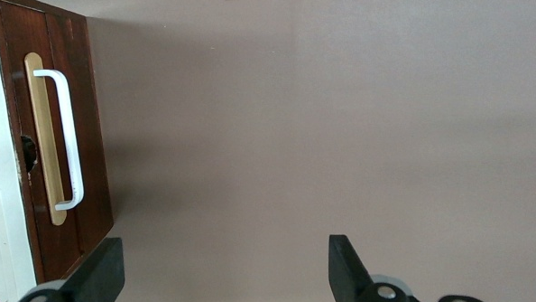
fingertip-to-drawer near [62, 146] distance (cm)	36
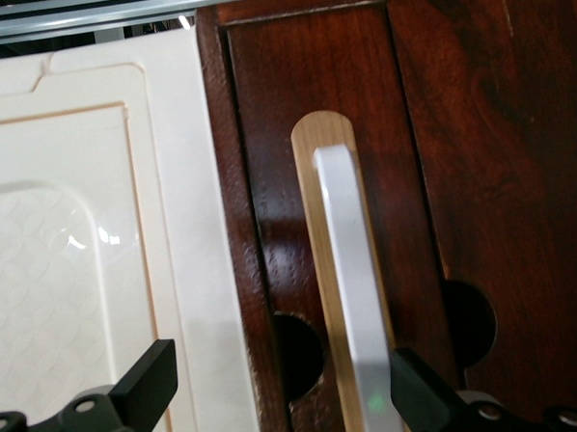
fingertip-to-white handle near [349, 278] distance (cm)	4
